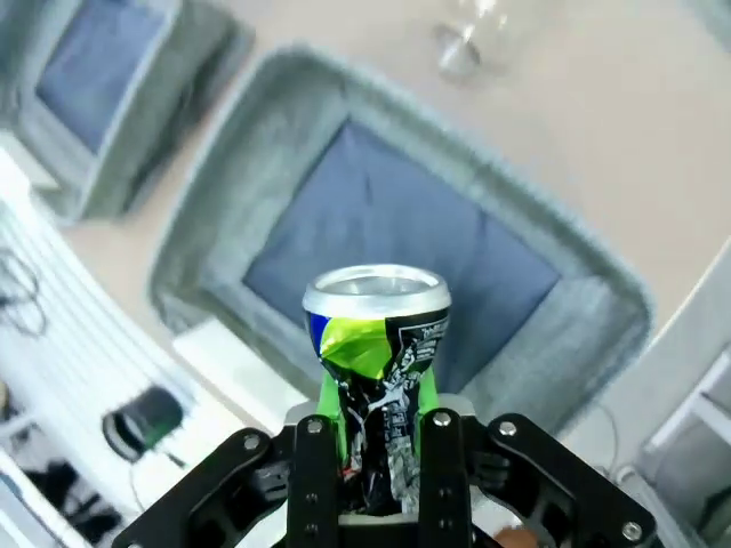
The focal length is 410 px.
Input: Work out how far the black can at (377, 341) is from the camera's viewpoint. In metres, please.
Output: 0.118 m, roughly.
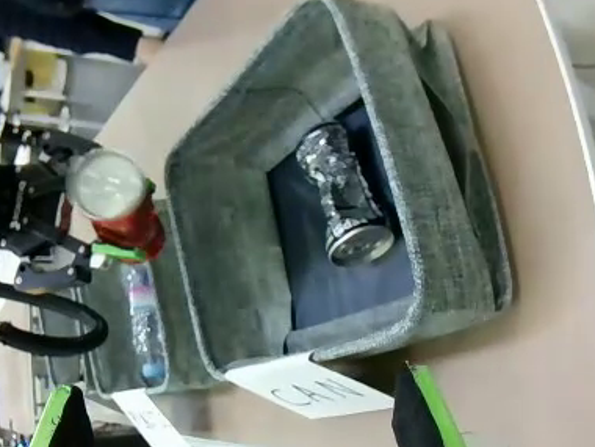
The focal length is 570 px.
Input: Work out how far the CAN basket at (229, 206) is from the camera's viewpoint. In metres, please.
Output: 0.564 m, roughly.
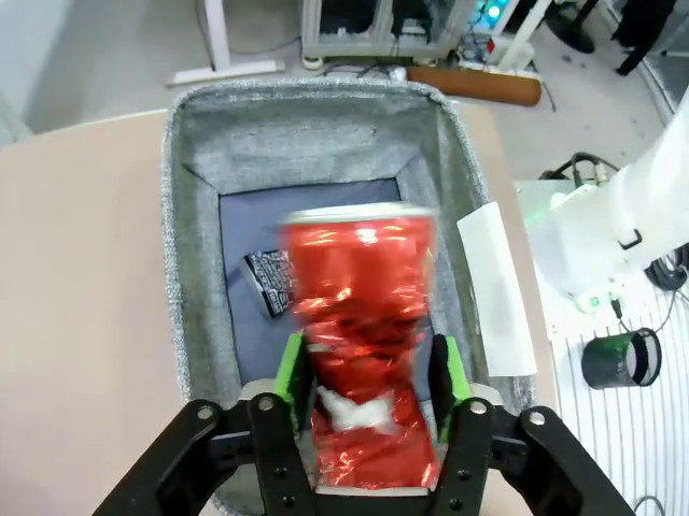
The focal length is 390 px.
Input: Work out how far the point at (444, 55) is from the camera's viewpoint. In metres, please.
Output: 1.355 m, roughly.
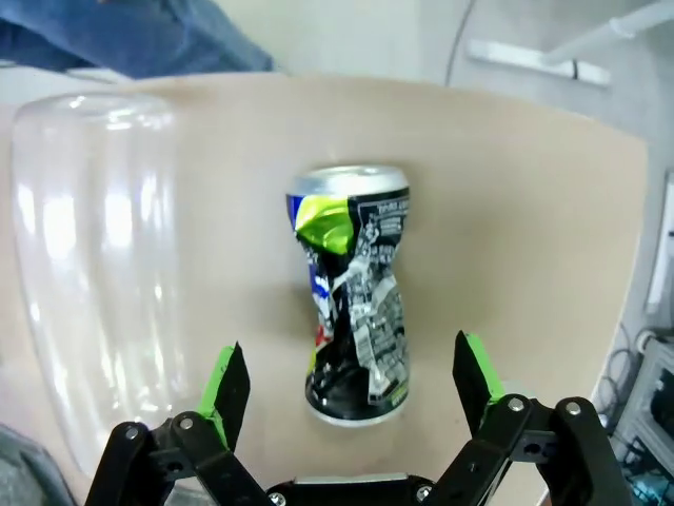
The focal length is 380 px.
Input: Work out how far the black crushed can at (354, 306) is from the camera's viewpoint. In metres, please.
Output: 0.151 m, roughly.
